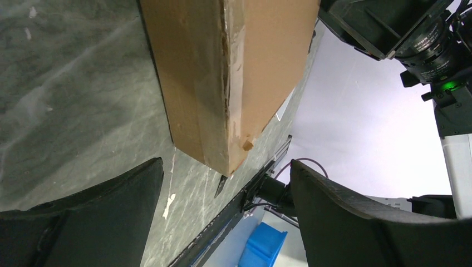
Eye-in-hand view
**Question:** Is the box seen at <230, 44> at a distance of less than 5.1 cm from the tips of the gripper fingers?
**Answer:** no

